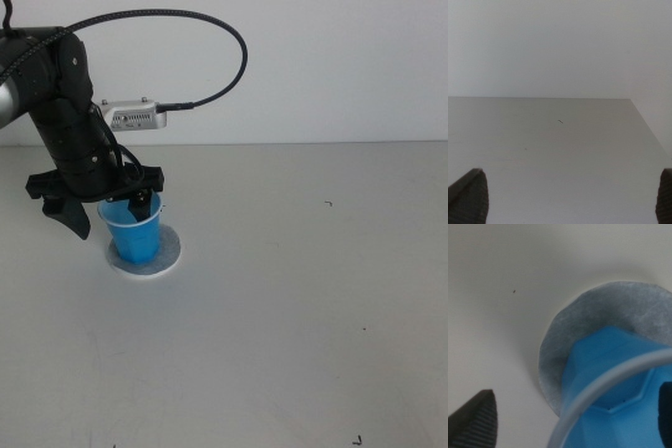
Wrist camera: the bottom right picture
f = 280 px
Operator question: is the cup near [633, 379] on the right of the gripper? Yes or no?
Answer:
Yes
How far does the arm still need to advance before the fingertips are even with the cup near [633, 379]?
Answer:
Around 3.3 centimetres
